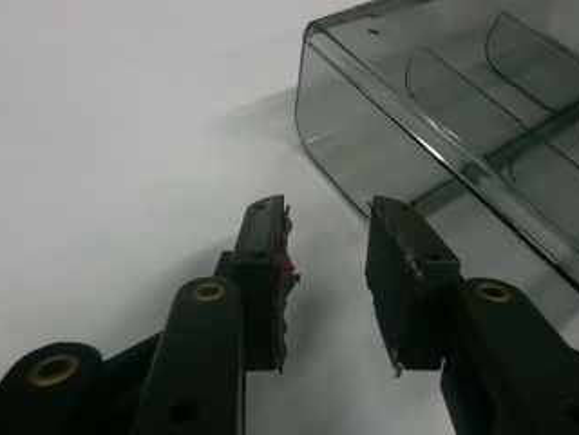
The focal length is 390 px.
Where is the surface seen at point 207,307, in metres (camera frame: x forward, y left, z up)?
(0.067, 0.014, -0.015)

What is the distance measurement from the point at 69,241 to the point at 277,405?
0.083m

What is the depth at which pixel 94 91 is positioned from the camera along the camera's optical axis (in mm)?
167

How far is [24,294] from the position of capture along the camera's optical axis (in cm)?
11.7

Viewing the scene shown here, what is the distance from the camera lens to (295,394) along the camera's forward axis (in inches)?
4.30

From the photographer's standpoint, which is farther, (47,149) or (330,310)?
(47,149)

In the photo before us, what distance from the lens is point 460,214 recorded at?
0.147 m

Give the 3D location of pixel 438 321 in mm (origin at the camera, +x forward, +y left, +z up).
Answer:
(75, -29, -20)

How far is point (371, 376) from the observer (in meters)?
0.114

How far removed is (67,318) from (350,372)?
0.084 meters

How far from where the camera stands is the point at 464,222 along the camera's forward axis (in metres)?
0.146

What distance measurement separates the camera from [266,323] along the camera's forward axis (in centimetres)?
7.7

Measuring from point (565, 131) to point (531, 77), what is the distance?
41 millimetres

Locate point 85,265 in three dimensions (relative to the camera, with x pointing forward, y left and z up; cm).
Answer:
(12.4, 6.4, -1.5)

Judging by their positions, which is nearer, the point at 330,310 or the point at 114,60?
the point at 330,310

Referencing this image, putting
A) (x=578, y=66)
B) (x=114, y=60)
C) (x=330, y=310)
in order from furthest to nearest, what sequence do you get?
1. (x=578, y=66)
2. (x=114, y=60)
3. (x=330, y=310)

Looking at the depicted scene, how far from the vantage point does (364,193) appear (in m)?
0.148

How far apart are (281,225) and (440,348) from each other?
0.138 ft

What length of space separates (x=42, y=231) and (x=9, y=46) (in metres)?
0.105

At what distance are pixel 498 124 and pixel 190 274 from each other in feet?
0.499

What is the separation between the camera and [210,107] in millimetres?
169

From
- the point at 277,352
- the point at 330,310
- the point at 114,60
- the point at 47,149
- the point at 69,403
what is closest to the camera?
the point at 69,403

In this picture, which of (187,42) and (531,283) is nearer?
(531,283)
